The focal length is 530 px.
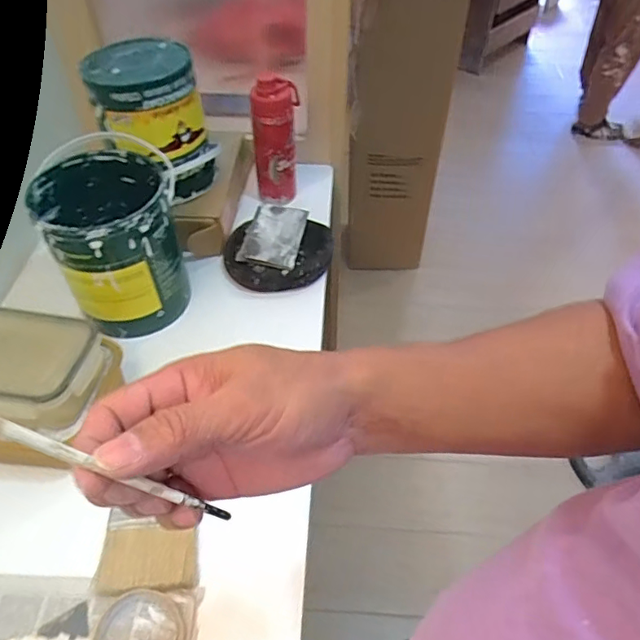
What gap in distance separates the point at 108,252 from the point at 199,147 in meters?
0.258

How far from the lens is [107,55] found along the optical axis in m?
0.755

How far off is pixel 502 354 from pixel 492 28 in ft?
7.875

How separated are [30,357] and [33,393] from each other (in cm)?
4.7

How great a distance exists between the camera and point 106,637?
516mm

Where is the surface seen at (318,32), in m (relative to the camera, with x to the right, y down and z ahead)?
(-0.002, -0.577, 1.065)

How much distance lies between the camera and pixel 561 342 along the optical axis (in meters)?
0.341

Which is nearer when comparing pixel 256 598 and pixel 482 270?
pixel 256 598

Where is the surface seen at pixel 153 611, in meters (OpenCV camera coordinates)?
(-0.168, 0.294, 0.534)

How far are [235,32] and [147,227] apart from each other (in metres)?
0.657

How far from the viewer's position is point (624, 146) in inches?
85.61

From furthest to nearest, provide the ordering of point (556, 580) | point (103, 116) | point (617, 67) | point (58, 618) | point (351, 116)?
point (617, 67)
point (351, 116)
point (103, 116)
point (58, 618)
point (556, 580)

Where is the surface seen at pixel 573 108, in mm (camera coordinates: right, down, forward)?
(1203, -1002, 2515)

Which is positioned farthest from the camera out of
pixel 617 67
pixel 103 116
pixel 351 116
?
pixel 617 67

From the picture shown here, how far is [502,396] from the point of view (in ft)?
1.063

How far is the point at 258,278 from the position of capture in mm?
803

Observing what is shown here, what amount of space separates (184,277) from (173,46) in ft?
1.084

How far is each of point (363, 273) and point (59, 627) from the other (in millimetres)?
1463

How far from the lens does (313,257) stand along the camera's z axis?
819 mm

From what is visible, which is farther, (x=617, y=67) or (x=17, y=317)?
(x=617, y=67)

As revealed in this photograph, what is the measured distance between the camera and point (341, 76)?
4.001ft

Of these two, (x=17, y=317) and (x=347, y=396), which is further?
(x=17, y=317)

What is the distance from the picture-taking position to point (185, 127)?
0.771 metres
